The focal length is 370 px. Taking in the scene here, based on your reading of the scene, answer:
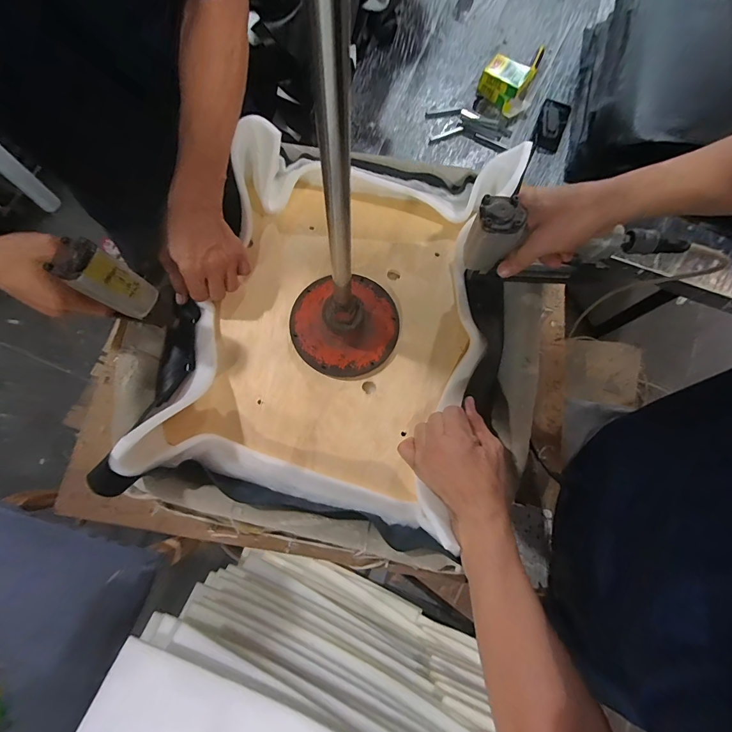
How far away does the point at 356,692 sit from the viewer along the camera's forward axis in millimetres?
663

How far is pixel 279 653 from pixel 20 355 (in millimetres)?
1687

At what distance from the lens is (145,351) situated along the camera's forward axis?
1.586 ft

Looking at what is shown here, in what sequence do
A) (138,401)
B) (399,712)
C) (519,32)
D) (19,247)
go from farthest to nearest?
(519,32) > (399,712) > (138,401) > (19,247)

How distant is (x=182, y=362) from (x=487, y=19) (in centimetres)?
134.4

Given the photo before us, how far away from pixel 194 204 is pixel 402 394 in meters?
0.344

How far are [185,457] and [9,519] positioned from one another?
734 millimetres

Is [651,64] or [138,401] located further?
[651,64]

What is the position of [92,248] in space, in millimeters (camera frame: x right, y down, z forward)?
(-262, -112, 359)

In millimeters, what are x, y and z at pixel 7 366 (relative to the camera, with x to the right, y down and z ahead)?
(-1492, 4, 1561)

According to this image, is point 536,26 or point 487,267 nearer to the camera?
point 487,267

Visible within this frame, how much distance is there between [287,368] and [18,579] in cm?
82.7

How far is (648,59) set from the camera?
0.950 metres

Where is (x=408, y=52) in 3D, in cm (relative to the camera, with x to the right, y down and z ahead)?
(12.5, -92.4, 110.3)

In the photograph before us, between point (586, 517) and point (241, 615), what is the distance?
2.173ft

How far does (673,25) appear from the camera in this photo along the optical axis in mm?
928

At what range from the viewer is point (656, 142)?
2.659 feet

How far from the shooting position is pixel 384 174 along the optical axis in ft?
1.822

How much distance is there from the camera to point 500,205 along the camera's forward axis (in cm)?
40.5

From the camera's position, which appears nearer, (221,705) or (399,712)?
(221,705)

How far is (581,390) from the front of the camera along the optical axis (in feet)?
4.375

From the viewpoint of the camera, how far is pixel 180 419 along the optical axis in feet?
1.601

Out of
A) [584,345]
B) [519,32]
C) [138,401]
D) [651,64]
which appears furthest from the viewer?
[584,345]
